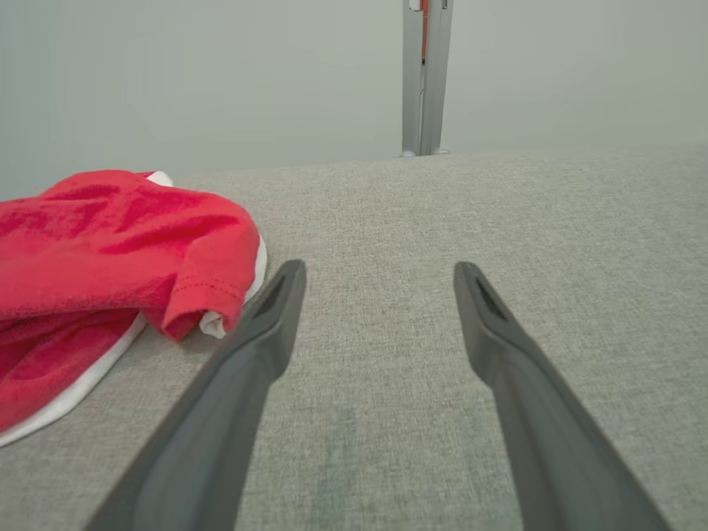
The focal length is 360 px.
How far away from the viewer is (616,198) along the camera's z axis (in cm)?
25.5

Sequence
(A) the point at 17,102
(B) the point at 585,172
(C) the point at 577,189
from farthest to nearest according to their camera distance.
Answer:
(A) the point at 17,102 → (B) the point at 585,172 → (C) the point at 577,189

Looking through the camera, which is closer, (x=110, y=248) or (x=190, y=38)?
(x=110, y=248)

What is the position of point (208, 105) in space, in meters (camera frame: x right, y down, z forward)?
(-0.239, -0.265, 0.589)

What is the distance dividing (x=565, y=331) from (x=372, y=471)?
0.11 m

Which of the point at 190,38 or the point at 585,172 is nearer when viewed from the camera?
the point at 585,172

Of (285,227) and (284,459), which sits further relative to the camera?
(285,227)

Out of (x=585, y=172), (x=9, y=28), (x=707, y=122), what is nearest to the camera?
(x=585, y=172)

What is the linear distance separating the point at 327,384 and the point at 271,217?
147 mm

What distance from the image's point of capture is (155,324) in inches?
7.21

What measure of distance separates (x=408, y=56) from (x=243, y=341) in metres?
0.62

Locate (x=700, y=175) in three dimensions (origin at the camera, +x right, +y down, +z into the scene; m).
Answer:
(0.292, -0.076, 0.279)

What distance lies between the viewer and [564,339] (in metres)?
0.16

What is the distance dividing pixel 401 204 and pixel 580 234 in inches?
4.75

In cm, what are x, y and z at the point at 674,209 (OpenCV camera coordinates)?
(22.7, -4.0, 23.8)

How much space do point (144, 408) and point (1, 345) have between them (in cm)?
6.7

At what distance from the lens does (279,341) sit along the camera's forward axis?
0.08 meters

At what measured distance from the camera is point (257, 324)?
83 mm

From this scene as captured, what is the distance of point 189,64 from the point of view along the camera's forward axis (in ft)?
1.80

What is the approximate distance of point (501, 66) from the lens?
582 millimetres

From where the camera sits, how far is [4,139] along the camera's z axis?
0.59 meters

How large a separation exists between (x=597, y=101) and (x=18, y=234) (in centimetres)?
82.3

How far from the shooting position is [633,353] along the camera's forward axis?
6.13 inches
